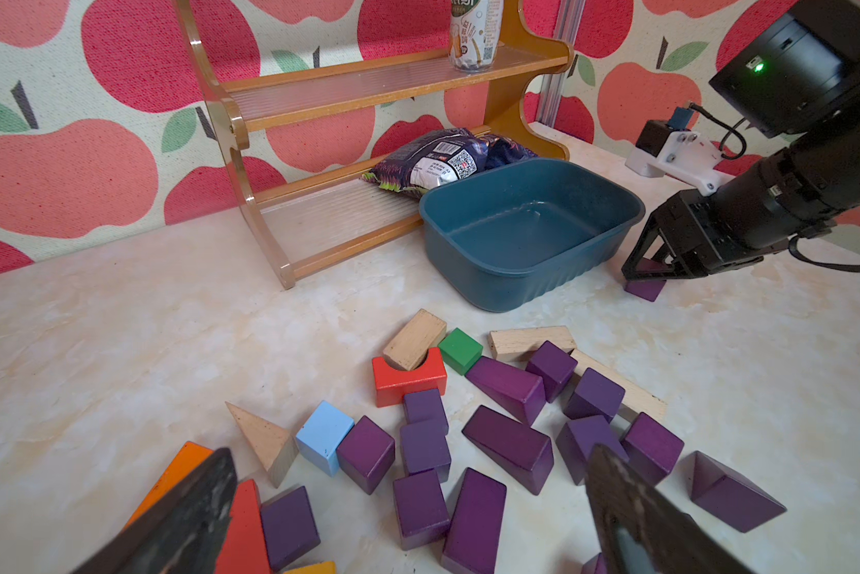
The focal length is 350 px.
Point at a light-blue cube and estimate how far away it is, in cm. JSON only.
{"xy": [327, 425], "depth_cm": 24.4}
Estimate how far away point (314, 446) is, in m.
0.233
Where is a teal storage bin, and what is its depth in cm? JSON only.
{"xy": [527, 223], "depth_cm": 46.6}
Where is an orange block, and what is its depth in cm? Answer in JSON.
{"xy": [397, 382], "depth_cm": 27.1}
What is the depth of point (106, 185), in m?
0.447
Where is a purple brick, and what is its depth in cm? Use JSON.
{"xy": [517, 446], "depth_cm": 24.4}
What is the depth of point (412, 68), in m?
0.468
